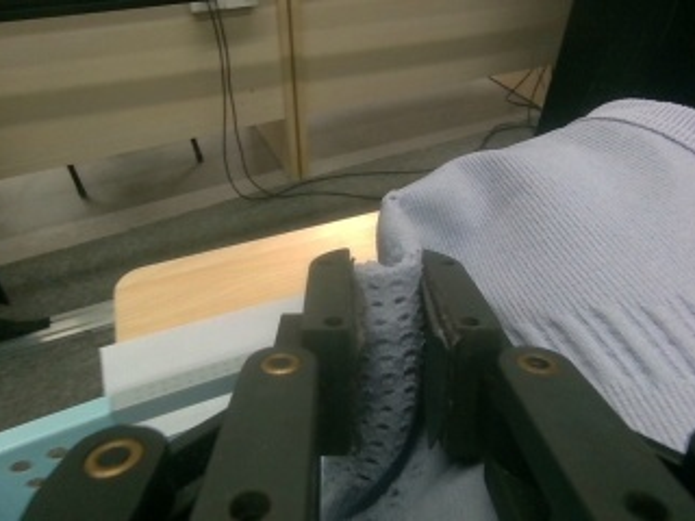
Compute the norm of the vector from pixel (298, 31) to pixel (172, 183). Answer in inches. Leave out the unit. 25.9
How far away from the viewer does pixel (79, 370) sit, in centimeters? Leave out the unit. 107.6
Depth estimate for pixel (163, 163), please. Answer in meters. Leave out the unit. 1.659
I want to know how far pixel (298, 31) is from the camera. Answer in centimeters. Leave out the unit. 128.9
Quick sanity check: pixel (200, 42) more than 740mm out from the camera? Yes
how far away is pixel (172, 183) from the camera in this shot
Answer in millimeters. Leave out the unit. 1582
